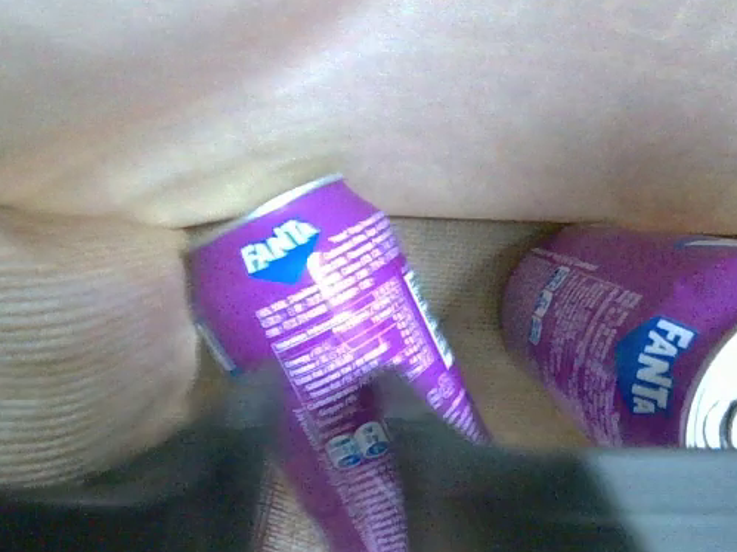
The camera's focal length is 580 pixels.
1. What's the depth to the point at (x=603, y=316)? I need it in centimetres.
It's 13.7 centimetres away.
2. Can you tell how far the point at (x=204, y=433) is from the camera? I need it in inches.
The camera is 3.6 inches from the point at (x=204, y=433).
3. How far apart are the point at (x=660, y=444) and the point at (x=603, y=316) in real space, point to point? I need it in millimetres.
Roughly 33 millimetres.
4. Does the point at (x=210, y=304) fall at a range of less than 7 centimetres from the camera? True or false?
false
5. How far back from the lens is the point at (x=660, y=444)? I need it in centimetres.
It's 11.3 centimetres away.
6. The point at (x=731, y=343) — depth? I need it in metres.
I'd estimate 0.107 metres.
